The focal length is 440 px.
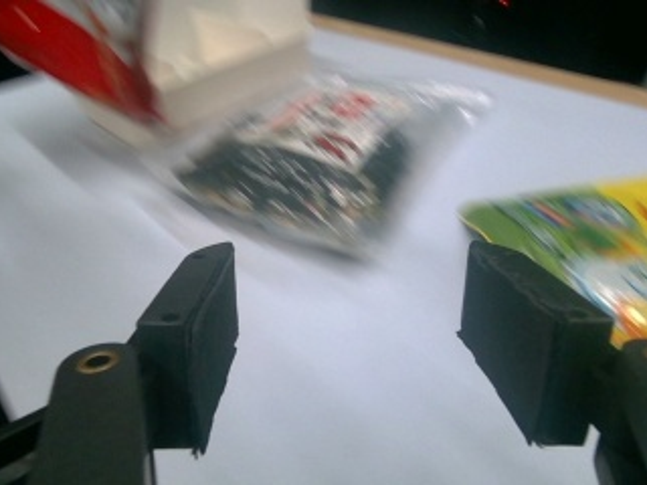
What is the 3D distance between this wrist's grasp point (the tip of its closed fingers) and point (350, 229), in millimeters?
152

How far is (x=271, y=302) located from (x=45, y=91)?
1.383ft

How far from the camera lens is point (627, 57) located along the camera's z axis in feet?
5.232

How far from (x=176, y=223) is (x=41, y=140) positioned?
0.206 m

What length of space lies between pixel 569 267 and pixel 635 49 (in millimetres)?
1807

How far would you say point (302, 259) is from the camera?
0.893 ft

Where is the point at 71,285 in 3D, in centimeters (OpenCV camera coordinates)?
(-15.5, 2.7, 26.5)

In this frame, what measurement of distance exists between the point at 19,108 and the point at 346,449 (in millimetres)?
486

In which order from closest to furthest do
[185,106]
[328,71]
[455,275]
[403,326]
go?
[403,326] < [455,275] < [185,106] < [328,71]

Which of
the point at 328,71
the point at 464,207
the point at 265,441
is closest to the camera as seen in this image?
the point at 265,441

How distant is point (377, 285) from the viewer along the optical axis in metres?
0.253

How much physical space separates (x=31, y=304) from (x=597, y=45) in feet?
6.371

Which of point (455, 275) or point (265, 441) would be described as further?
point (455, 275)

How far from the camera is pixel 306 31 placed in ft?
1.432

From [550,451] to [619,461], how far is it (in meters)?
0.141

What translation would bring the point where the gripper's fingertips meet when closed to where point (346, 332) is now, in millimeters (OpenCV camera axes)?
(6, 41, 118)

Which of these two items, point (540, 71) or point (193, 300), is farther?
point (540, 71)

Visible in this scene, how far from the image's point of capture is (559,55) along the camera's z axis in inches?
66.24

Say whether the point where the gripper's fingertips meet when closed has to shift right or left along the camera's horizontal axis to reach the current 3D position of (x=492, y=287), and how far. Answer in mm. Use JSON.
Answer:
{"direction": "right", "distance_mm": 28}

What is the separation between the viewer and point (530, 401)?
76 millimetres

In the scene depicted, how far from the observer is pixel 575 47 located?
1.644 m

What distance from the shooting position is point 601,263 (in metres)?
0.220

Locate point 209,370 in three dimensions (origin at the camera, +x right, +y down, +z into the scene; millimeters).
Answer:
(-20, 22, 76)

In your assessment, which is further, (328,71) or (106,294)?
(328,71)

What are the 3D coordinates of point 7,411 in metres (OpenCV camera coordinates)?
(-0.153, 0.082, 0.207)

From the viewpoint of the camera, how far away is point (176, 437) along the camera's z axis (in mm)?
70

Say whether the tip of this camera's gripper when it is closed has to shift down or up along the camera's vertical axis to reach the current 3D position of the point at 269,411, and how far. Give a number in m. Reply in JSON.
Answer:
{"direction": "down", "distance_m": 0.071}
